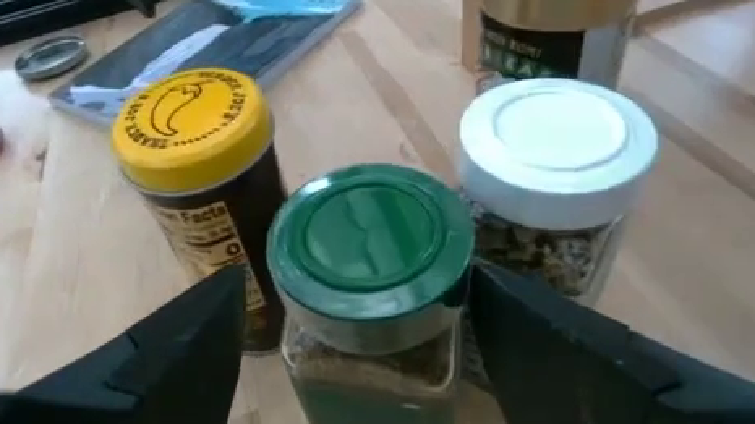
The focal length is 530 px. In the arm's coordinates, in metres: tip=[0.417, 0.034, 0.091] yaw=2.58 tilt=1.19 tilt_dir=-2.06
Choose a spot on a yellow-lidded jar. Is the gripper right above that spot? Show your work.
Yellow-lidded jar: pixel (193, 131)
Where the gripper would land: (364, 295)
Offset right in the image ≈ -0.044 m
Offset up in the image ≈ 0.056 m
Image right, in the arm's axes = (cos(yaw), sin(yaw)) = (cos(2.58), sin(2.58)) = (-0.846, 0.533)
Image up, in the arm's axes = (-sin(yaw), cos(yaw)) = (-0.533, -0.846)
Move = offset right × image right + offset up × image up = -0.044 × (-0.846, 0.533) + 0.056 × (-0.533, -0.846) = (0.007, -0.071) m
Goal = tip + move = (0.417, 0.034) + (0.007, -0.071) = (0.424, -0.037) m
Distance to move = √(0.007² + (-0.071)²) = 0.071 m
Lined up (within 0.02 m)? 0.071 ≥ 0.02, so no
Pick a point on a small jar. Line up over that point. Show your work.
Small jar: pixel (370, 240)
Where the gripper would land: (364, 295)
Offset right in the image ≈ 0.002 m
Offset up in the image ≈ 0.007 m
Image right, in the arm's axes = (cos(yaw), sin(yaw)) = (cos(2.58), sin(2.58)) = (-0.846, 0.533)
Image up, in the arm's axes = (-sin(yaw), cos(yaw)) = (-0.533, -0.846)
Move = offset right × image right + offset up × image up = 0.002 × (-0.846, 0.533) + 0.007 × (-0.533, -0.846) = (-0.005, -0.005) m
Goal = tip + move = (0.417, 0.034) + (-0.005, -0.005) = (0.412, 0.029) m
Distance to move = √((-0.005)² + (-0.005)²) = 0.007 m
Lined up before moving (within 0.02 m)? 0.007 < 0.02, so yes
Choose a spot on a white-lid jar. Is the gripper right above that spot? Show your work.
White-lid jar: pixel (558, 136)
Where the gripper would land: (364, 295)
Offset right in the image ≈ 0.050 m
Offset up in the image ≈ 0.036 m
Image right, in the arm's axes = (cos(yaw), sin(yaw)) = (cos(2.58), sin(2.58)) = (-0.846, 0.533)
Image up, in the arm's axes = (-sin(yaw), cos(yaw)) = (-0.533, -0.846)
Move = offset right × image right + offset up × image up = 0.050 × (-0.846, 0.533) + 0.036 × (-0.533, -0.846) = (-0.061, -0.004) m
Goal = tip + move = (0.417, 0.034) + (-0.061, -0.004) = (0.356, 0.030) m
Distance to move = √((-0.061)² + (-0.004)²) = 0.061 m
Lined up (within 0.02 m)? 0.061 ≥ 0.02, so no
